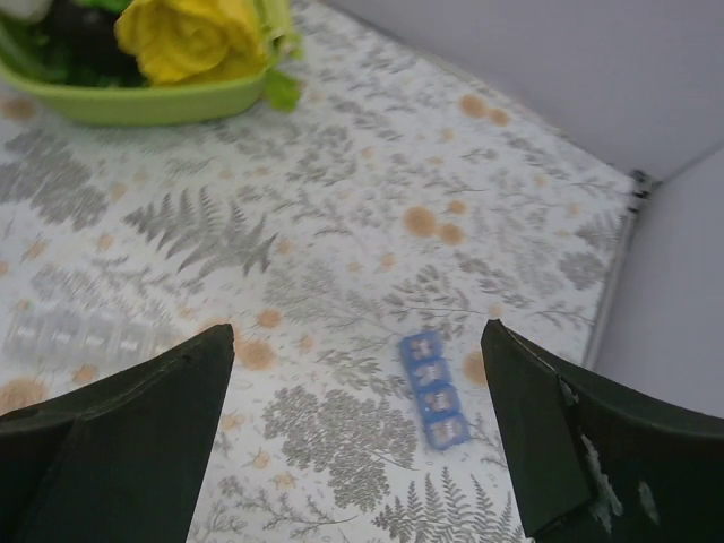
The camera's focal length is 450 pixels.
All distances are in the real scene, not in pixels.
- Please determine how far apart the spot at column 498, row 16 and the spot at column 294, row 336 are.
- 45.8 cm
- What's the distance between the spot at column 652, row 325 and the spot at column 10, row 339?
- 64.8 cm
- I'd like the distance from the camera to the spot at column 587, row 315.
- 53.8 cm
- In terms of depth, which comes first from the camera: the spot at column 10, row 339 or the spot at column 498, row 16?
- the spot at column 10, row 339
